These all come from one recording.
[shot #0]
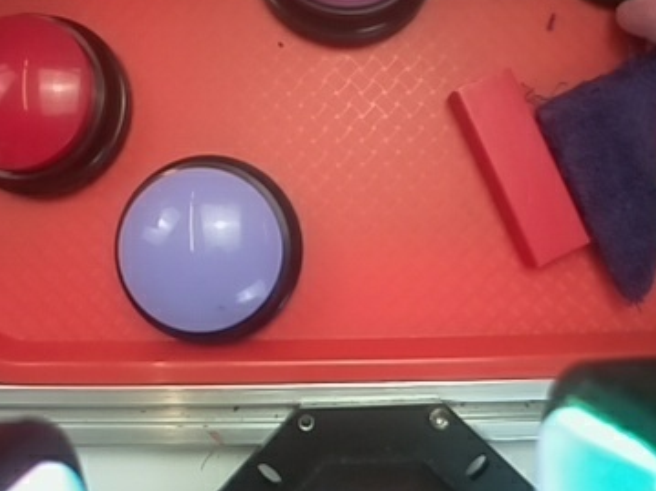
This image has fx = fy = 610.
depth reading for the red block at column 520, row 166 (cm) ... 27.5
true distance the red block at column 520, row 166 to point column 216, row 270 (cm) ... 14.4
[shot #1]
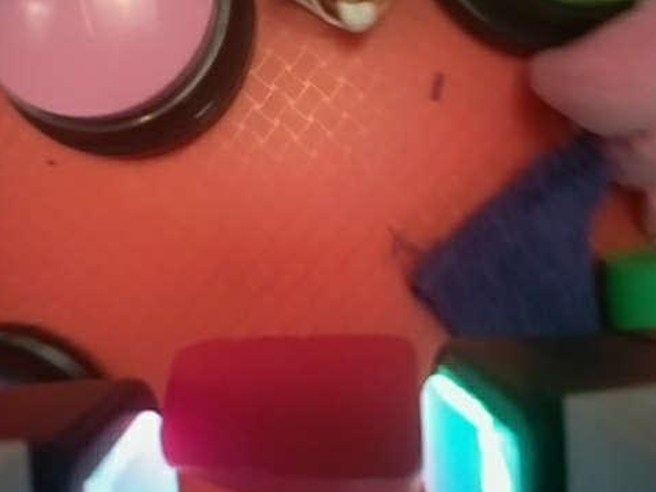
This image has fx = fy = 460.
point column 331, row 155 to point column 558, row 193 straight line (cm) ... 7.1
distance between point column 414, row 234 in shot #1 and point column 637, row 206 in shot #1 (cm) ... 8.4
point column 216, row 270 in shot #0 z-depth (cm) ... 25.6
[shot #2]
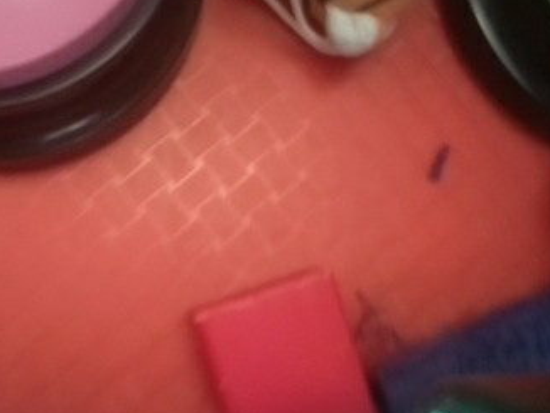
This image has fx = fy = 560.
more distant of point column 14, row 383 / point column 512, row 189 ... point column 512, row 189
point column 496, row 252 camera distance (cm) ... 13.6
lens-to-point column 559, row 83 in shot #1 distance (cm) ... 13.6
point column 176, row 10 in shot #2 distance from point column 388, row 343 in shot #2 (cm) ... 8.4
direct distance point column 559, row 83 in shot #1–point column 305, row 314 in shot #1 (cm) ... 11.0
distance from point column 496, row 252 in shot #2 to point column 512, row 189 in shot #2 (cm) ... 1.6
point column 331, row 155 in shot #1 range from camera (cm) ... 15.7
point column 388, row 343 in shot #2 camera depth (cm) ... 12.6
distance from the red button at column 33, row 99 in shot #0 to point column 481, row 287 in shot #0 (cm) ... 21.9
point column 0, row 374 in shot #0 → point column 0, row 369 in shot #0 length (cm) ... 0.3
